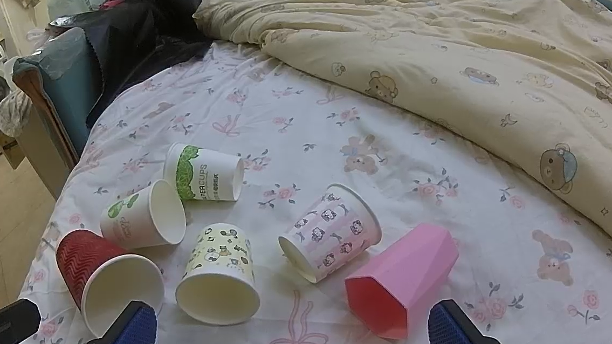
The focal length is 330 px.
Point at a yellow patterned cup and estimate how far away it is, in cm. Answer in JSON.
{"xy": [221, 276], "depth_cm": 24.4}
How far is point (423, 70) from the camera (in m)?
0.414
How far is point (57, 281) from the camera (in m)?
0.310
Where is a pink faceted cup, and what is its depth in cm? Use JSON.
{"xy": [399, 276], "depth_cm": 22.9}
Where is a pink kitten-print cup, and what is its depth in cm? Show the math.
Location: (332, 239)
Endpoints: (310, 210), (351, 260)
Span in the image = √((351 - 310)² + (260 - 210)²) = 65 px
True span ≈ 5.6 cm
Depth = focal length · true span / span in the image = 330 · 5.6 / 65 = 28.4 cm
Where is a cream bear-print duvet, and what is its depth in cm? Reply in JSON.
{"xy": [493, 77], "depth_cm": 37.8}
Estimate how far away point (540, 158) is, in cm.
29.5
